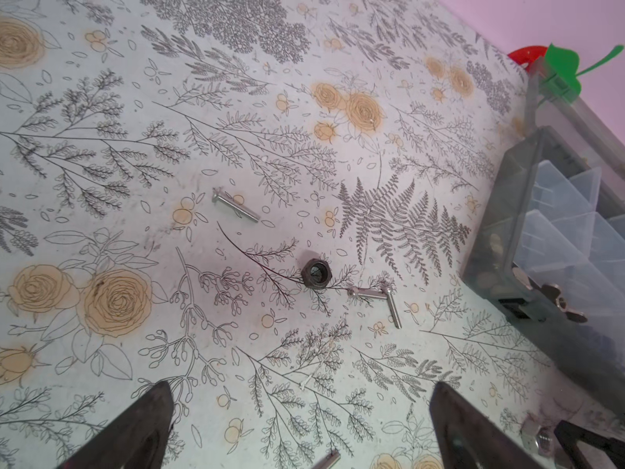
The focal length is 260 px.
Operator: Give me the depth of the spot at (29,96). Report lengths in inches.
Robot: 6.8 in.
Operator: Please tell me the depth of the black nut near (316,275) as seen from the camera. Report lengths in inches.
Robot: 8.3 in.
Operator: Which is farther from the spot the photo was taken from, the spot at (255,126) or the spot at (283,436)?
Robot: The spot at (255,126).
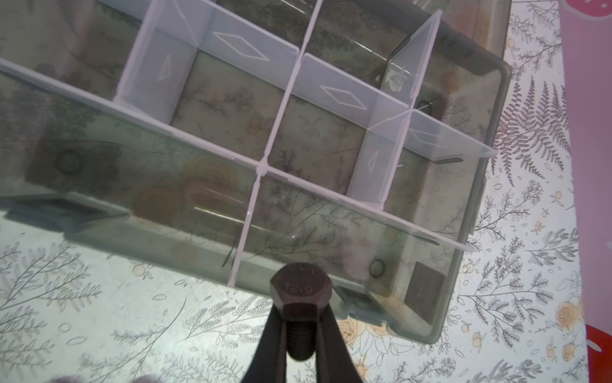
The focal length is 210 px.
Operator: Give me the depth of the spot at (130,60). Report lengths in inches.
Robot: 4.0 in.
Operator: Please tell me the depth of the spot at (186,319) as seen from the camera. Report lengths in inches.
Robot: 6.4 in.
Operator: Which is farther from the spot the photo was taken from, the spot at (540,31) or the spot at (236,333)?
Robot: The spot at (540,31).
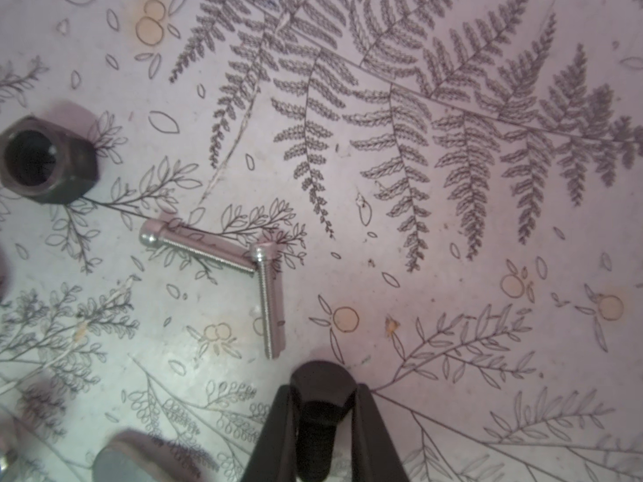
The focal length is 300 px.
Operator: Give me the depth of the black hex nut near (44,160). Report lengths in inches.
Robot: 3.7 in.
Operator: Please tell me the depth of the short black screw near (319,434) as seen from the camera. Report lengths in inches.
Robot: 2.9 in.
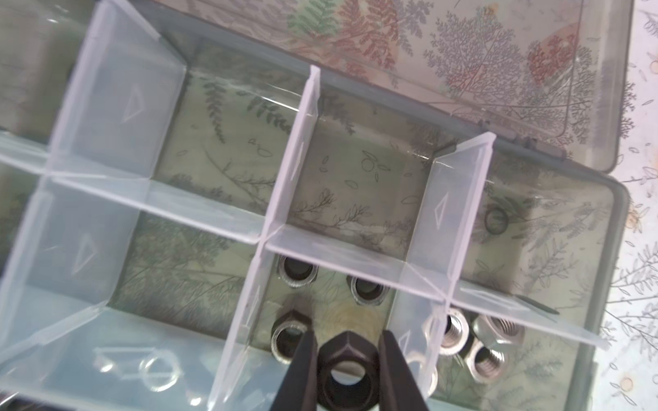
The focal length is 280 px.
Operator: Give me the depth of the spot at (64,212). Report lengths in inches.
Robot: 4.3 in.
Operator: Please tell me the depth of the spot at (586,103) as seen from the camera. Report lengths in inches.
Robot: 6.4 in.
